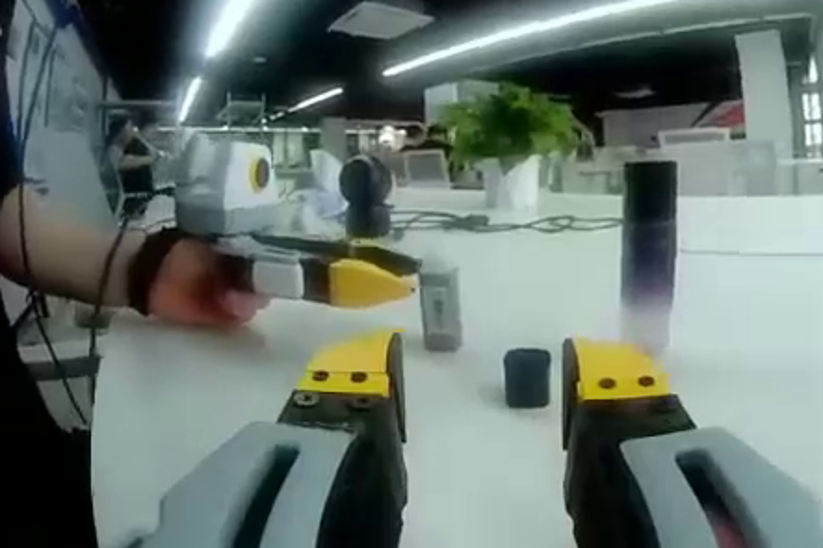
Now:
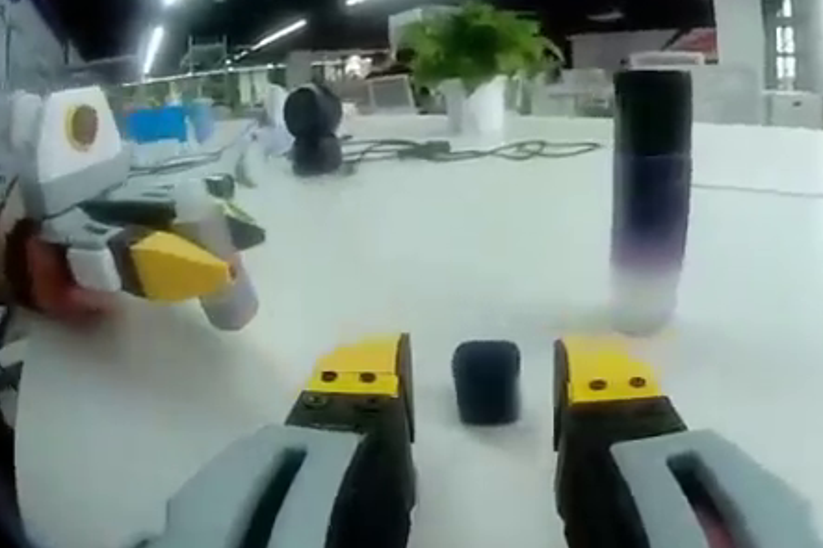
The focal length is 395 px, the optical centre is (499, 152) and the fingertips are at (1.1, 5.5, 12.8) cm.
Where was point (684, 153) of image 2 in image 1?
[674, 218]
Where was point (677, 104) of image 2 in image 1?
[666, 182]
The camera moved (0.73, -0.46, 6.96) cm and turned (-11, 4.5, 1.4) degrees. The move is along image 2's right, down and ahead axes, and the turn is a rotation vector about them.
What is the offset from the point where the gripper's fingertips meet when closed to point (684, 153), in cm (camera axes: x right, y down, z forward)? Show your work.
Same point in image 1: (674, 218)
Lens distortion: too large to triangulate
Estimated depth ≈ 15.4 cm
Right of the camera ≈ 7.8 cm
Down from the camera ≈ 0.1 cm
Offset = (right, down, depth) - fingertips = (7.8, 0.1, 15.4) - (1.1, 5.5, 12.8) = (6.7, -5.4, 2.6) cm
Between the fingers? no
